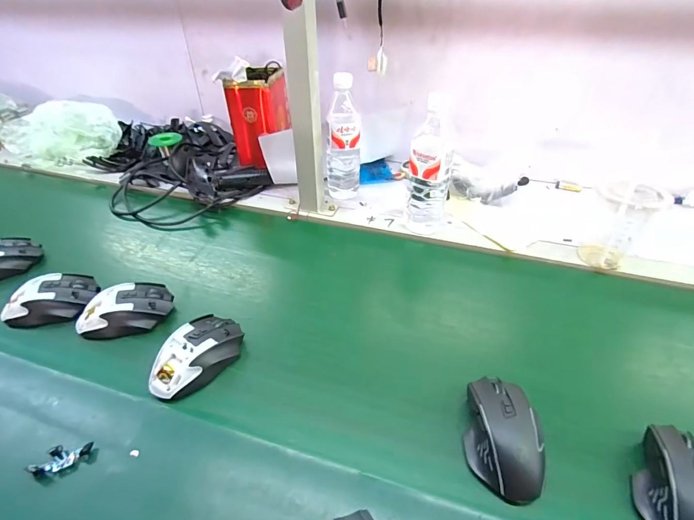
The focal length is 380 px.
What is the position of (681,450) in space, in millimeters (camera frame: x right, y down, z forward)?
(306, 174, 346)

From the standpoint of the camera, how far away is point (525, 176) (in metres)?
0.808

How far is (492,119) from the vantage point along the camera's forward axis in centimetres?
78.0

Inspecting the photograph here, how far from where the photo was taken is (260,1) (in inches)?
30.89

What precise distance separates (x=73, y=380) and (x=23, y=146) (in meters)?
0.755

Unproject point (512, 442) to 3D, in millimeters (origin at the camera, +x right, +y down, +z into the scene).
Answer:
(154, 169, 349)

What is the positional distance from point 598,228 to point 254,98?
2.214 feet

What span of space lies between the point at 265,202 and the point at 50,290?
369 mm

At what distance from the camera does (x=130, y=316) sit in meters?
0.490

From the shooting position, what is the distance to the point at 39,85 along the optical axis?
124.8cm

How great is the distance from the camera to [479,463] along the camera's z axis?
36.0 centimetres

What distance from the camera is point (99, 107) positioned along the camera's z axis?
96.0cm

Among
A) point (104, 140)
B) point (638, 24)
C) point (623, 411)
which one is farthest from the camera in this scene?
point (104, 140)

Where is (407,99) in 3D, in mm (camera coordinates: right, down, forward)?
(128, -340, 801)

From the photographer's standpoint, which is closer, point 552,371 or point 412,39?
point 552,371

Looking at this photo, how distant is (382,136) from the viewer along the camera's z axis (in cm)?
87.3

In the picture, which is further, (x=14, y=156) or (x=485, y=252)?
(x=14, y=156)

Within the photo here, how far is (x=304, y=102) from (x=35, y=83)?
1.218 meters

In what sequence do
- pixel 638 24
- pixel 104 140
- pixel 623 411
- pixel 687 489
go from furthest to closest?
pixel 104 140 > pixel 638 24 > pixel 623 411 > pixel 687 489

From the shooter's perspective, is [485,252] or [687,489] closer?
[687,489]

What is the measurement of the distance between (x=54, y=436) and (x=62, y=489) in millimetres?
60

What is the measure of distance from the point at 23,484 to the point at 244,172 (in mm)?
572

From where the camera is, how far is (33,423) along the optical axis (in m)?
0.398
